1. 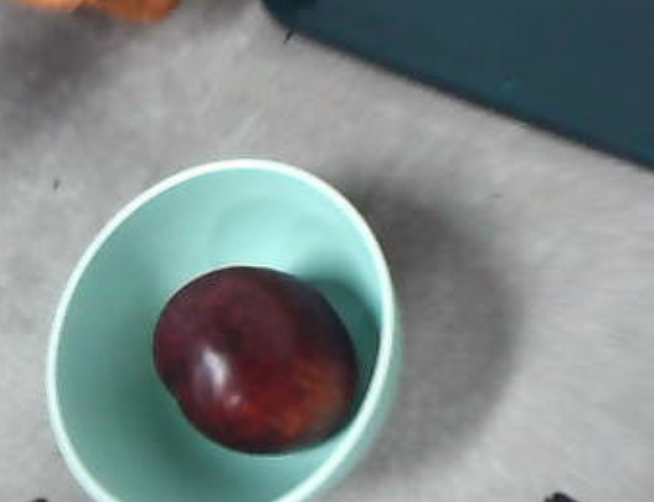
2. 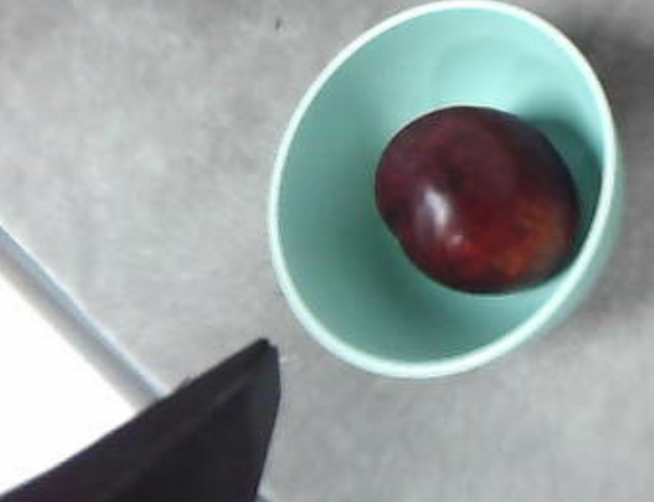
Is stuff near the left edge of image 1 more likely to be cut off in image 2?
no
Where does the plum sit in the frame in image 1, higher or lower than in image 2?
lower
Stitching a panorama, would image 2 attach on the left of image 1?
yes
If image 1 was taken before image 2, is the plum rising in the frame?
yes
